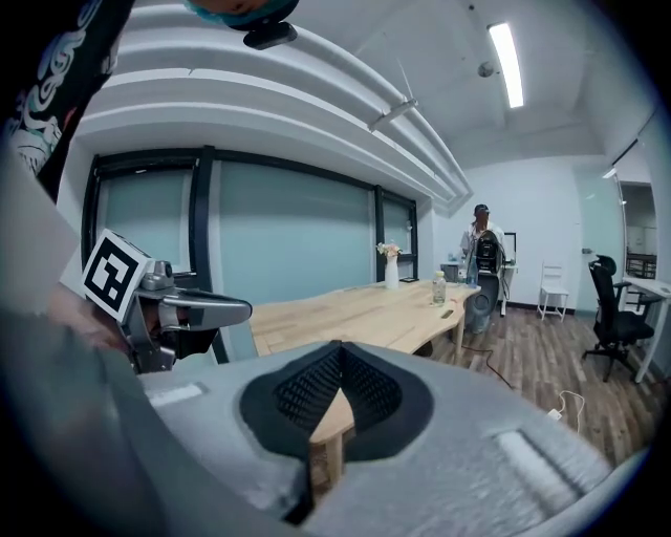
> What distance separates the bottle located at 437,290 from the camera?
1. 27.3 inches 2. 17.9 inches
1
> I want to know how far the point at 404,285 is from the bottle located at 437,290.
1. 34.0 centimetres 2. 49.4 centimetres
2
